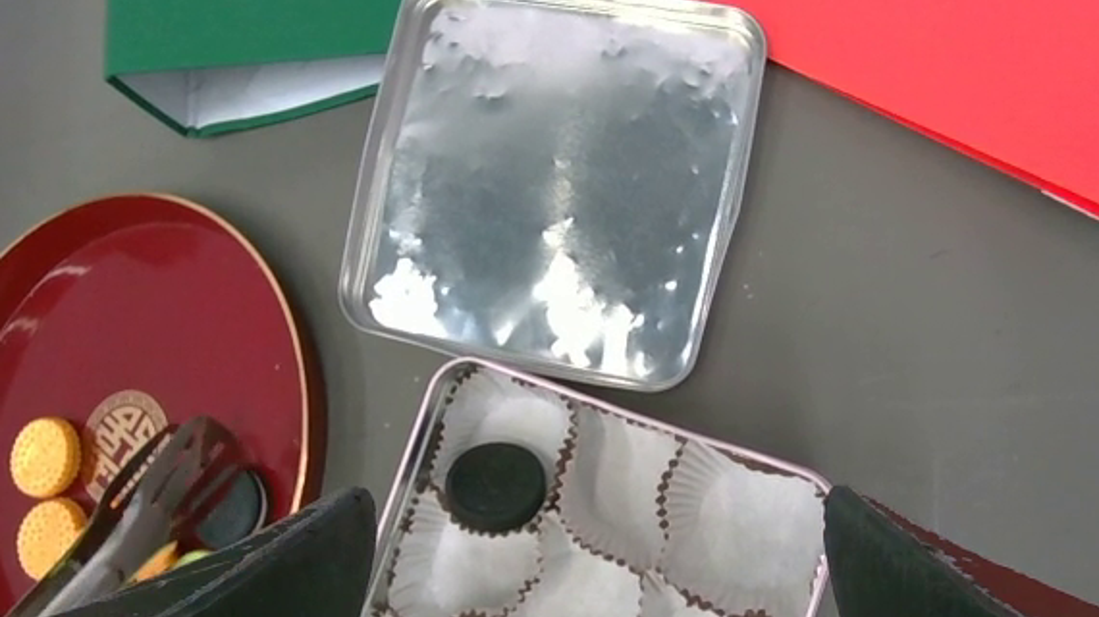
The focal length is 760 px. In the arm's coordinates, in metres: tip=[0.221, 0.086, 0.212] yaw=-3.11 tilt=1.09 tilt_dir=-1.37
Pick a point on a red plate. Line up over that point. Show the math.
Red plate: pixel (143, 315)
Where the gripper would land: (729, 523)
Error right in the picture ≈ -0.360 m
Error up in the picture ≈ 0.126 m
Picture right, in the arm's axes = (cos(yaw), sin(yaw)) = (cos(-3.11), sin(-3.11)) = (-1.000, -0.032)
Picture up, in the arm's axes = (-sin(yaw), cos(yaw)) = (0.032, -1.000)
Move = error right × picture right + error up × picture up = -0.360 × (-1.000, -0.032) + 0.126 × (0.032, -1.000) = (0.364, -0.114) m
Target = tip + move = (0.221, 0.086) + (0.364, -0.114) = (0.585, -0.028) m
Length of the move = √(0.364² + (-0.114)²) = 0.381 m
Lined up before moving (within 0.02 m)? 0.381 ≥ 0.02, so no
